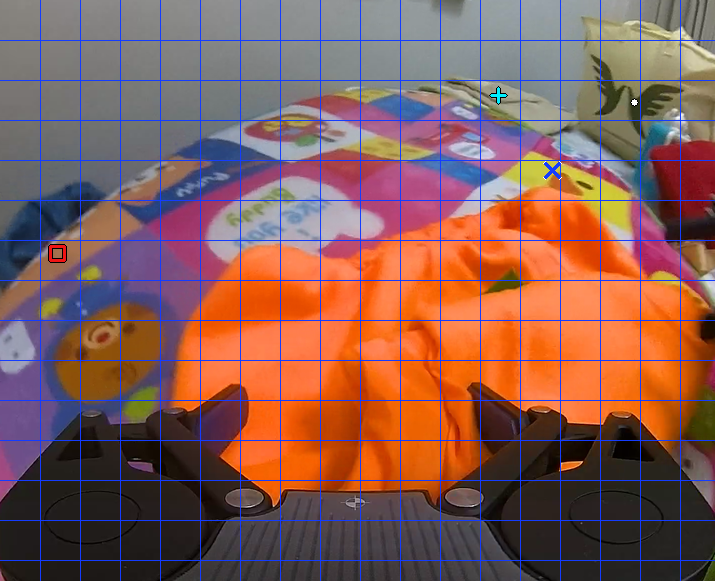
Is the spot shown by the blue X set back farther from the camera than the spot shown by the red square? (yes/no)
yes
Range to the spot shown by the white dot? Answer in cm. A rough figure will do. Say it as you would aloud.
sixty-two centimetres
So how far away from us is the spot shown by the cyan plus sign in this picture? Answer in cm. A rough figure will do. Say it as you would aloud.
seventy centimetres
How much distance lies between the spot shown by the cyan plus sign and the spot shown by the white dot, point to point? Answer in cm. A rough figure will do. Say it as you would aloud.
thirty-six centimetres
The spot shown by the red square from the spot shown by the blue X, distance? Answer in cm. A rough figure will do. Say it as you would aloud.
sixty-four centimetres
